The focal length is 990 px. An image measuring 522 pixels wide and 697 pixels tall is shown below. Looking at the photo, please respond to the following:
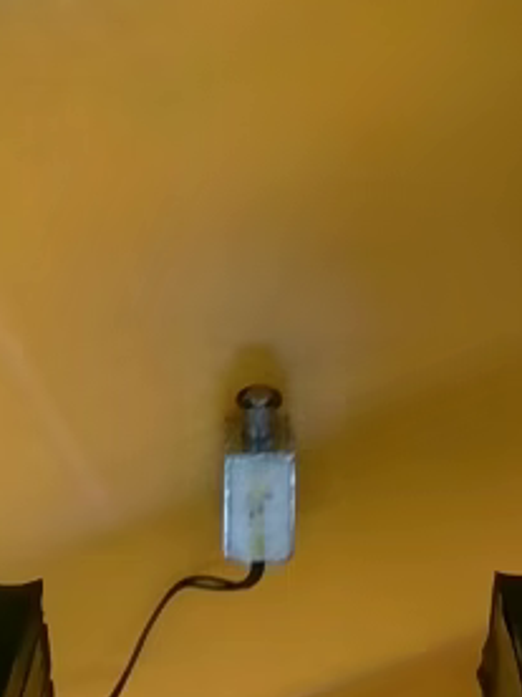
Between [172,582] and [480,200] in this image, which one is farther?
[172,582]

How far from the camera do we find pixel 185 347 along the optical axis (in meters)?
0.15

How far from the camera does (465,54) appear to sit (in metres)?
0.13

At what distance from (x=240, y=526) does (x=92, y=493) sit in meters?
0.03

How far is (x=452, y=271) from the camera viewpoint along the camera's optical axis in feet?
0.49

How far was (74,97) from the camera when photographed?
0.13 meters

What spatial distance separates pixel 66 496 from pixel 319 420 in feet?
0.14

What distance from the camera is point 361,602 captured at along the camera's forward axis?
0.606ft

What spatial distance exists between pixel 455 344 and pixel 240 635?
0.07m

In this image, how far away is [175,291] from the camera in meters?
0.15

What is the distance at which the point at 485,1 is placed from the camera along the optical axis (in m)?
0.13

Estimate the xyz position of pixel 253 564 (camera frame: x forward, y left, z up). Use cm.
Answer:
(17.8, 0.1, -3.5)

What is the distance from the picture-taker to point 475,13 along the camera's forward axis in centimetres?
12.9

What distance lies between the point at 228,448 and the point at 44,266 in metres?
0.04

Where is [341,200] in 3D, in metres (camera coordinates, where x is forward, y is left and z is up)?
(0.143, -0.012, 0.021)

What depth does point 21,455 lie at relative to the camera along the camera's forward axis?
6.45 inches

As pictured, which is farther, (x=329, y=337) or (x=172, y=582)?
(x=172, y=582)

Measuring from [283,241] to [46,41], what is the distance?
1.74 inches

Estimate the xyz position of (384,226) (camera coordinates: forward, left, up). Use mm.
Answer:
(145, -18, 18)

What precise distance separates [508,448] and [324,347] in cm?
3.7
